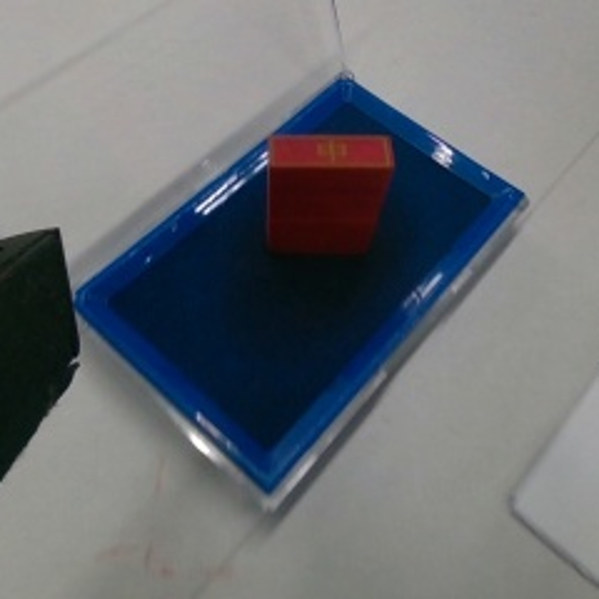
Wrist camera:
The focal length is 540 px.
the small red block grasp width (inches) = 1.2
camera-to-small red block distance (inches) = 5.7
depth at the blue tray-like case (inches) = 6.1
